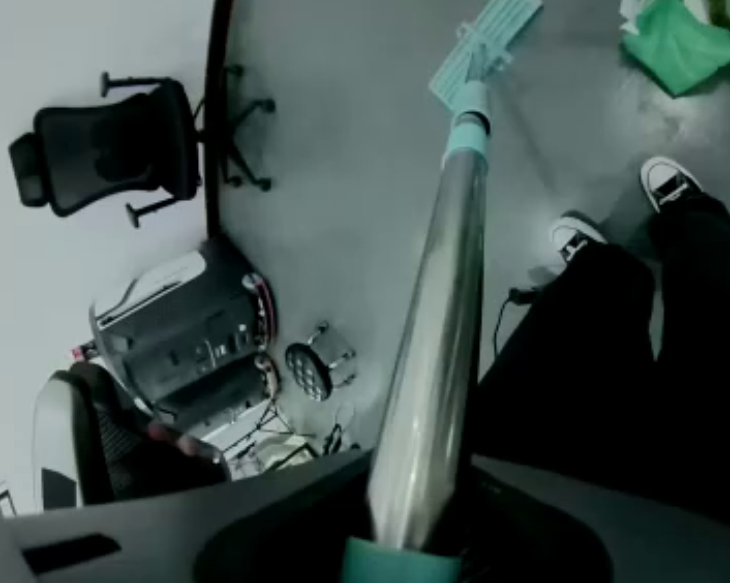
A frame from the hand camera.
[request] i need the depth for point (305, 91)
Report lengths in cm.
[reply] 114.8cm.
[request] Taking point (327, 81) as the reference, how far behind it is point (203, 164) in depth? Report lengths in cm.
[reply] 93.3cm.
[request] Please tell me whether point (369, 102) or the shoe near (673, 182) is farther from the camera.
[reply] Point (369, 102).
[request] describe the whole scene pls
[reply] A wrist or gripper camera looks along a shiny metal pole with a teal, flat slotted head at its far end, over a grey floor. Someone in dark trousers and black-and-white shoes stands on the right, with something bright green in the top right corner. On the left are a black office chair, a small round black stool and some dark equipment by a white wall.
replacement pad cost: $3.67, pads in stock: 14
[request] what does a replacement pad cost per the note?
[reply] $3.67
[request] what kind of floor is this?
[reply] It's a smooth, plain grey floor, slightly shiny in places.
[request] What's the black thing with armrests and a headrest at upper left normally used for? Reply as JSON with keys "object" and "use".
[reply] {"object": "office chair", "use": "sitting on, usually at a desk"}
